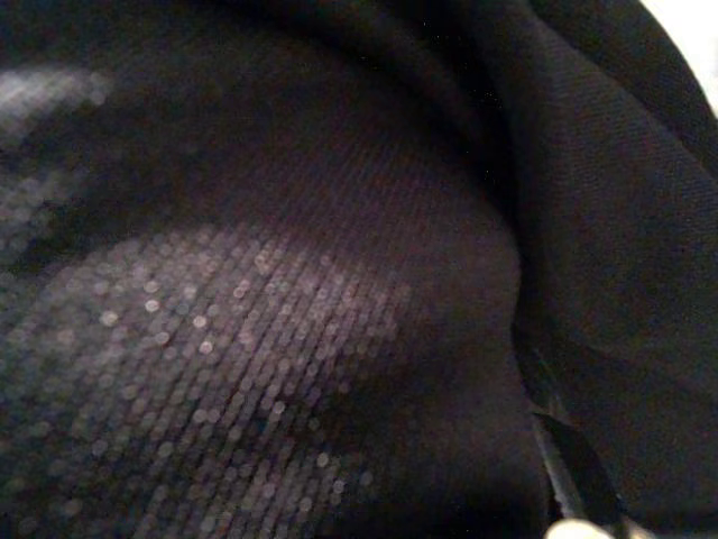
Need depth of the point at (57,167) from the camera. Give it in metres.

I'd estimate 0.062 metres.

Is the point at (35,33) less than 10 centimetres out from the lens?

yes

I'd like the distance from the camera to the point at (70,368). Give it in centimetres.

Roughly 5.5 centimetres.

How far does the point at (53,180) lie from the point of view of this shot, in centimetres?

Around 6.1 centimetres.

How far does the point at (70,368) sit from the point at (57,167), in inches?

Roughly 1.1 inches in a straight line.

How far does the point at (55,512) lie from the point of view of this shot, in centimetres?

About 5.0 centimetres.

